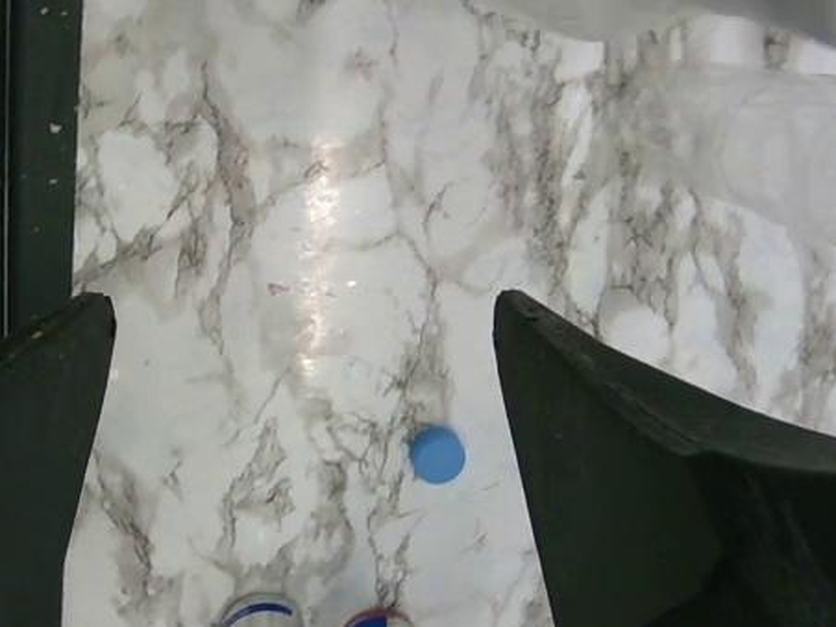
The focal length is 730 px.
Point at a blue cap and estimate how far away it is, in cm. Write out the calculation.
Pixel: (439, 452)
Edges: (428, 428), (446, 481)
Span in pixels = √((446 − 428)² + (481 − 428)²) = 56 px
Physical span ≈ 3.4 cm
Depth = focal length × physical span / span in pixels = 730 × 3.4 / 56 = 44.3 cm
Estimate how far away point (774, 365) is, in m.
0.463
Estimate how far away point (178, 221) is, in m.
0.387
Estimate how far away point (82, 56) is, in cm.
36.0
